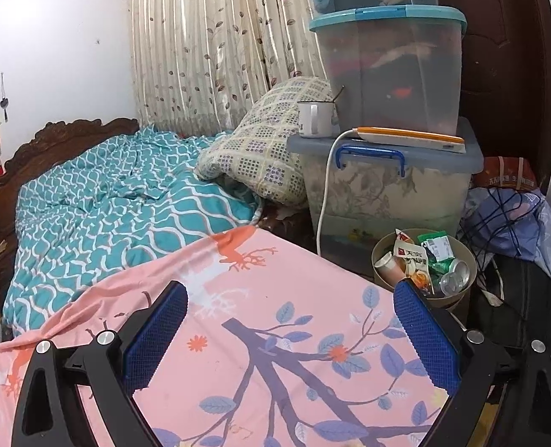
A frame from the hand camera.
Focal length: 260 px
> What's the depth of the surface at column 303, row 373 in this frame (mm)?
About 278 mm
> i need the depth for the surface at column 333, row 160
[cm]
About 51.8 cm
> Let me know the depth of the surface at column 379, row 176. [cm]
About 51.4 cm
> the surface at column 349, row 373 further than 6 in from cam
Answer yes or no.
Yes
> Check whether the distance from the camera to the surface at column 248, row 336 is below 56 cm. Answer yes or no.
Yes
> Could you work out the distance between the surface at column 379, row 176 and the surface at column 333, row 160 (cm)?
About 10.5 cm
